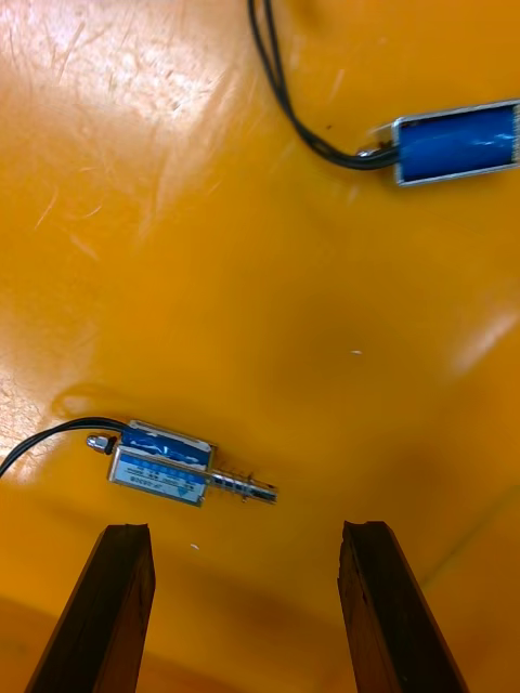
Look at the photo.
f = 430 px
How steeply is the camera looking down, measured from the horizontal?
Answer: around 69°
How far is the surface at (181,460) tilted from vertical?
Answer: around 24°
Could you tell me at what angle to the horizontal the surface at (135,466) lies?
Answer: around 6°
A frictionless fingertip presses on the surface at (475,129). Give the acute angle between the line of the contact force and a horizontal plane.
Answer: around 87°
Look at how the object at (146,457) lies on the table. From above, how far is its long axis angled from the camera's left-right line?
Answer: around 19°
